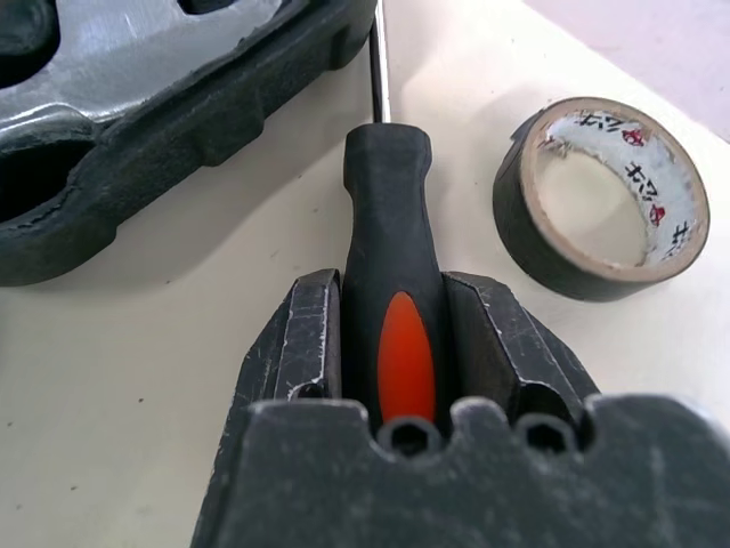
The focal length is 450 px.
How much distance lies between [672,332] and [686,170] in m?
0.04

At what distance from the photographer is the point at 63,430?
0.09 metres

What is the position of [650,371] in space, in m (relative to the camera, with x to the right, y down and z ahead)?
(0.073, 0.026, 0.113)

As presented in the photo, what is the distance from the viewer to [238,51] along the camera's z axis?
0.313ft

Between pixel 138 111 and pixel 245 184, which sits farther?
pixel 245 184

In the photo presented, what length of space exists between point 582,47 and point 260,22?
10.8 centimetres

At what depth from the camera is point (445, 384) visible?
8.3 cm

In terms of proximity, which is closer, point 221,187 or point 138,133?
point 138,133

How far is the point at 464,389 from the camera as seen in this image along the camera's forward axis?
82 mm

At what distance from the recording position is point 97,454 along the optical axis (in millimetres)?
92

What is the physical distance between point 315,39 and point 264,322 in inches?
2.59

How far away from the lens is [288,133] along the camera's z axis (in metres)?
0.12

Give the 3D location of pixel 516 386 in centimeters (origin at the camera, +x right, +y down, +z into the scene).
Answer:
(2.2, 1.7, 6.3)

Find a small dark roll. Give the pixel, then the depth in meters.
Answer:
[599,199], 0.126 meters

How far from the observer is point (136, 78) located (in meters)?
0.09

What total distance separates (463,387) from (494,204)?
57mm

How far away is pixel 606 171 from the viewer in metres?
0.13

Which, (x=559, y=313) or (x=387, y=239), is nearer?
(x=387, y=239)
